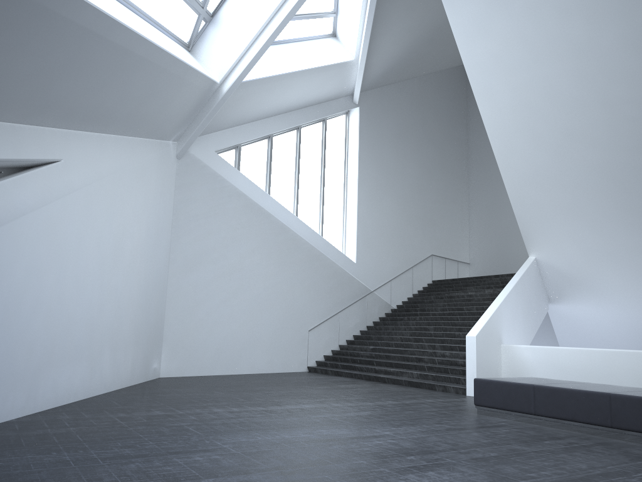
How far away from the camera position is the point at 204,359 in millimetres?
14645

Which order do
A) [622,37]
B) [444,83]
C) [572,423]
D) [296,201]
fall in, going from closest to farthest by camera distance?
[572,423], [622,37], [296,201], [444,83]

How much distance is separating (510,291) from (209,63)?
9380 millimetres

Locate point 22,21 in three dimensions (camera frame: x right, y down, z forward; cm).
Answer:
(-312, -229, 580)

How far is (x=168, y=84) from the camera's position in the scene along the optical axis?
1065 centimetres

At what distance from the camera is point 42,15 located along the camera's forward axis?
19.7 feet

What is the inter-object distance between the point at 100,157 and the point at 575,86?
9.35 meters

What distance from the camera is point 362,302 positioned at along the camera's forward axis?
1986 centimetres

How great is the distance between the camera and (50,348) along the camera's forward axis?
7.98 meters

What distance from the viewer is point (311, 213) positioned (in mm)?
19177

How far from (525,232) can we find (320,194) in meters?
6.95

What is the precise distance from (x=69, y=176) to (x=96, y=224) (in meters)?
1.19

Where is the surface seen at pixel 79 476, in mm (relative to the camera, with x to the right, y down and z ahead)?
(-1956, 1905, 4498)

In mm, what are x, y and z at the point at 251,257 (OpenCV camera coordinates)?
(-2032, 465, 16163)

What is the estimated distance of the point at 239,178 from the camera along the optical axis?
52.8 ft

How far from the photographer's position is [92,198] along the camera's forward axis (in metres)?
9.27

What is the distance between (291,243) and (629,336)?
1054 cm

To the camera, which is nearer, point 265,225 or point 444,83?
point 265,225

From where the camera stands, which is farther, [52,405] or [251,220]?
[251,220]

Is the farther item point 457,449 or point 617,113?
point 617,113

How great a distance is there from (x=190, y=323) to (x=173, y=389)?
135 inches

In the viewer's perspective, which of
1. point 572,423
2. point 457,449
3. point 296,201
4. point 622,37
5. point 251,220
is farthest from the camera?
point 296,201

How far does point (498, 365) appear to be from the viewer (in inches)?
518
